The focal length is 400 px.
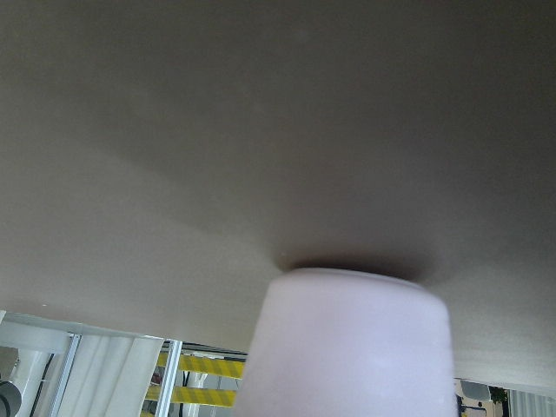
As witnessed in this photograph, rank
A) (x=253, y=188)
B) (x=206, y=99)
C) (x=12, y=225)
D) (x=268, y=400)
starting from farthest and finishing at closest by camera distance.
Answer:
(x=12, y=225), (x=268, y=400), (x=253, y=188), (x=206, y=99)

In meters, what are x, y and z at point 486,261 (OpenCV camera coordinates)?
(0.055, 0.013, 0.107)

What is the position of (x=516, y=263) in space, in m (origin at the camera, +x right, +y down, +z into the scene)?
(0.062, 0.014, 0.106)

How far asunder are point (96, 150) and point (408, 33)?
6.0 centimetres

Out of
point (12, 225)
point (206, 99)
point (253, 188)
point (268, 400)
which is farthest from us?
point (12, 225)

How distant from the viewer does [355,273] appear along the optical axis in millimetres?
118

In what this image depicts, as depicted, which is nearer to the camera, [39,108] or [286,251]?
[39,108]

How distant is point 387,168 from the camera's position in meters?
0.069

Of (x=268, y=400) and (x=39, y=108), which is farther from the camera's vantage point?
(x=268, y=400)

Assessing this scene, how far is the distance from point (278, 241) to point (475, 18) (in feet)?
0.269

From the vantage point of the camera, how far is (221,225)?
10.8cm

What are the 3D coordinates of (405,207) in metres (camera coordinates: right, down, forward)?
(0.026, -0.001, 0.082)

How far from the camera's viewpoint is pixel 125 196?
9.7 centimetres

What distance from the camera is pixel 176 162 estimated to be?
0.077 m

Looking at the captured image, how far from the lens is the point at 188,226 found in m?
0.113

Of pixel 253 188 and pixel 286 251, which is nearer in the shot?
pixel 253 188

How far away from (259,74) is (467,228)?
0.202 feet

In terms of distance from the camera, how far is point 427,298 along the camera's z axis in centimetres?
11.7

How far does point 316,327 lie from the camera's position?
4.13 inches

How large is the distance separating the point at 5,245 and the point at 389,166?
0.168m

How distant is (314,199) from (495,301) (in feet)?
0.336

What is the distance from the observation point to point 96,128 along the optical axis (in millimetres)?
69
